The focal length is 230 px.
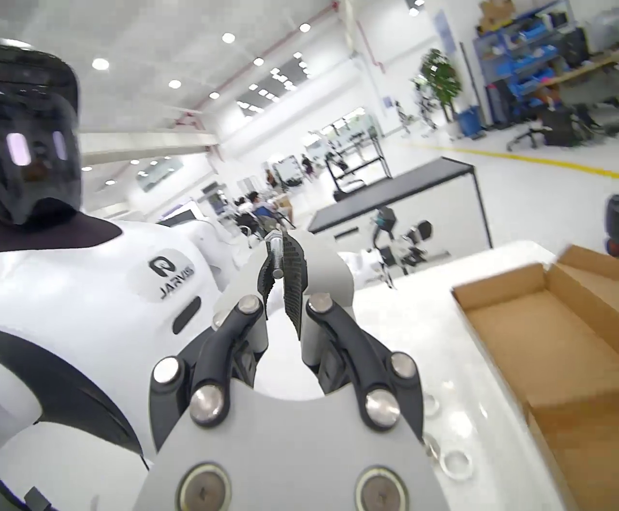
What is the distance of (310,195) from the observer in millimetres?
5830

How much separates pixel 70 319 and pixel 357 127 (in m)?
7.184

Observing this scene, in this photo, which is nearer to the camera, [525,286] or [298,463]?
[298,463]

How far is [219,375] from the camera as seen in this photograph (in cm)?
6.3

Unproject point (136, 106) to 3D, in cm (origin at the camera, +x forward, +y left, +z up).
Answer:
(519.6, 368.5, 315.7)

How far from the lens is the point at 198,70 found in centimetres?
529.5

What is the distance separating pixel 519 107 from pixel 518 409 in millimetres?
4784

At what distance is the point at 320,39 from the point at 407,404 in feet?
26.614

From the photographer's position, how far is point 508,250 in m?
0.711

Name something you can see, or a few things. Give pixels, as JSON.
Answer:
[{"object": "small threaded bolt", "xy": [275, 257]}]

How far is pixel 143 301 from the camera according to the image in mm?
277

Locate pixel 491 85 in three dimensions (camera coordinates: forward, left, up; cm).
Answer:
(364.4, -325.1, 267.9)

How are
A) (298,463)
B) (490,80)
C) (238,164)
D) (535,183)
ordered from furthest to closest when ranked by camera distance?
1. (238,164)
2. (490,80)
3. (535,183)
4. (298,463)

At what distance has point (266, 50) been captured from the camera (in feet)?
19.518

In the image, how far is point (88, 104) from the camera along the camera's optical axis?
430.5cm

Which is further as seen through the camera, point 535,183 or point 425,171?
point 535,183

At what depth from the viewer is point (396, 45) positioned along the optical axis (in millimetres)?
5437

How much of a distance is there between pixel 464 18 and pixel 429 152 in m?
2.450
